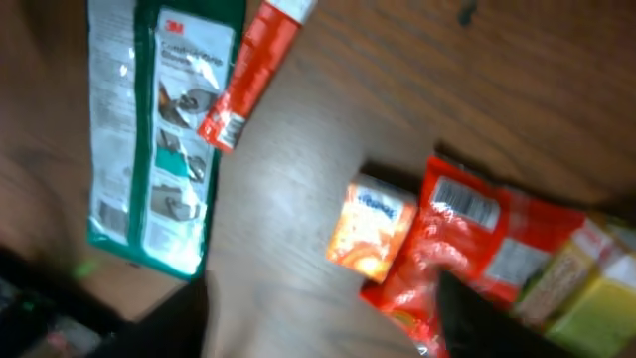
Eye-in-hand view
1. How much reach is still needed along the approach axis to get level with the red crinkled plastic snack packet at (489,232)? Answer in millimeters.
110
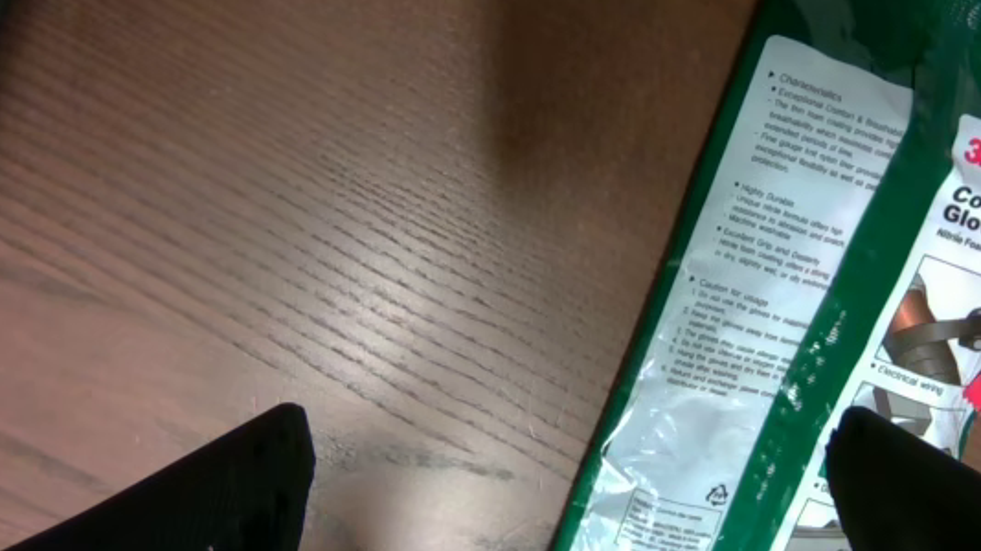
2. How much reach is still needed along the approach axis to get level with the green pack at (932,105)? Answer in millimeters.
116
